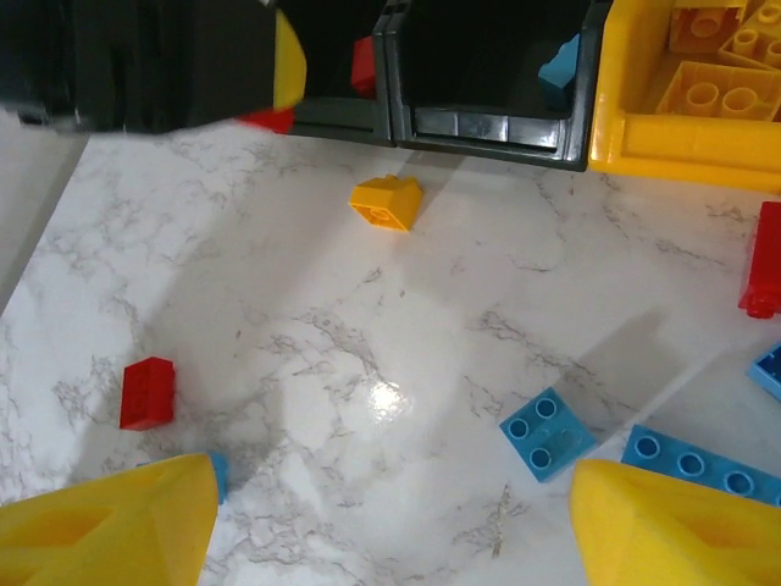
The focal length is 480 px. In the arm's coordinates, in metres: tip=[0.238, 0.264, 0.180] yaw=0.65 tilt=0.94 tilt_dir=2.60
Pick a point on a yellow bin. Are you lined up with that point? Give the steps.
Yellow bin: at (732, 159)
Where the gripper would land, going straight down: (553, 497)
Offset right in the image ≈ 0.101 m
Offset up in the image ≈ 0.137 m
Image right, in the arm's axes = (cos(yaw), sin(yaw)) = (cos(0.65), sin(0.65)) = (0.796, 0.605)
Image up, in the arm's axes = (-sin(yaw), cos(yaw)) = (-0.605, 0.796)
Move = offset right × image right + offset up × image up = 0.101 × (0.796, 0.605) + 0.137 × (-0.605, 0.796) = (-0.002, 0.170) m
Target = tip + move = (0.238, 0.264) + (-0.002, 0.170) = (0.236, 0.434) m
Length of the move = √((-0.002)² + 0.170²) = 0.170 m
Lined up (within 0.02 m)? 0.170 ≥ 0.02, so no
